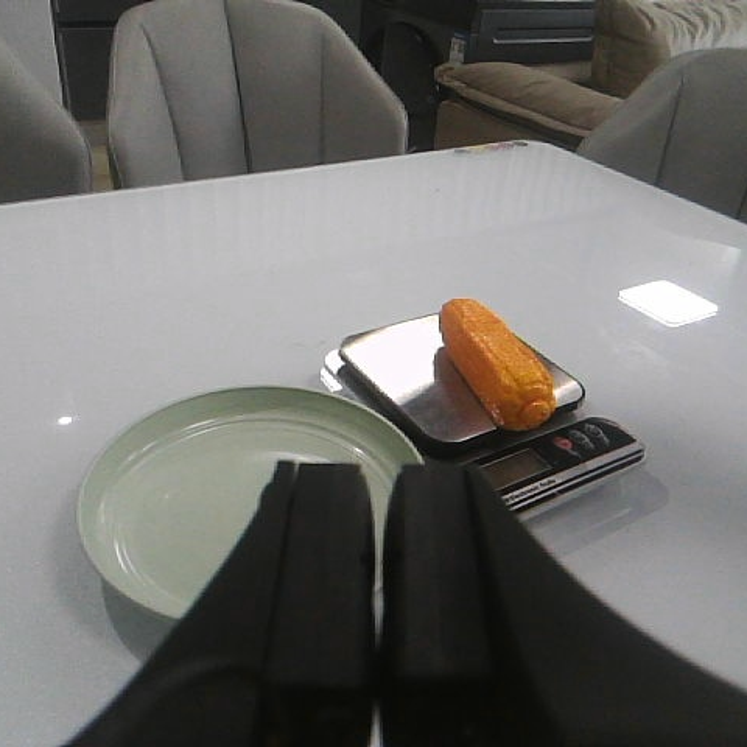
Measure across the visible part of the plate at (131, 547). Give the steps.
Real size ≈ 19.4 cm
Opposite edges: (93, 563), (380, 417)
Size in the image = √((380 - 93)² + (563 - 417)²) = 322 px
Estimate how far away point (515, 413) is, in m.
0.47
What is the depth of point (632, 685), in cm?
6.5
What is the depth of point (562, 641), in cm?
7.1
